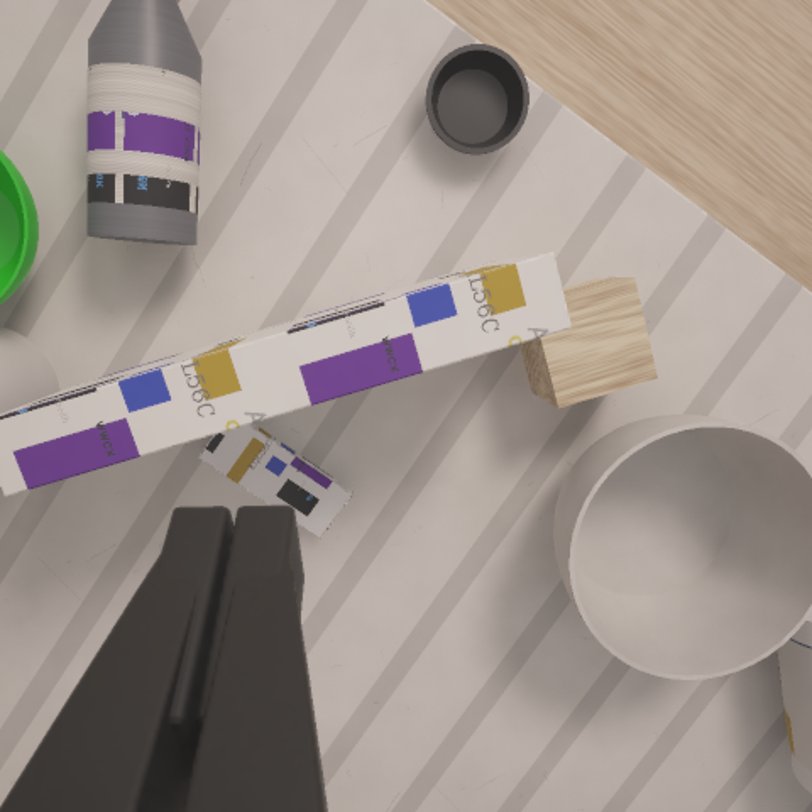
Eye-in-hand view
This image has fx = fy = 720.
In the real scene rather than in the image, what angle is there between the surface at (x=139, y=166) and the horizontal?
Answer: 10°.
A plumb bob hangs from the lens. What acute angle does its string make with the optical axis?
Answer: 11°.
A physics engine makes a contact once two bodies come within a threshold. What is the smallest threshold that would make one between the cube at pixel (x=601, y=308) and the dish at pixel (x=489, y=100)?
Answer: 79 millimetres.
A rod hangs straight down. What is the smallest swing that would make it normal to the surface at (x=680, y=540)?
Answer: 0°.
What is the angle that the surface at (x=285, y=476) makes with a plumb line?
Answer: 90°.
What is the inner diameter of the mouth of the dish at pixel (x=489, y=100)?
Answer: 47 millimetres.
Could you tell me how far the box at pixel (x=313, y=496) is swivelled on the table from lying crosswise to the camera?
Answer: 36°.
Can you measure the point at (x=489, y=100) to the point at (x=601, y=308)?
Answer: 126 millimetres.
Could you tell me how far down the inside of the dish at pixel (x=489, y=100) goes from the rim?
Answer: 15 millimetres.
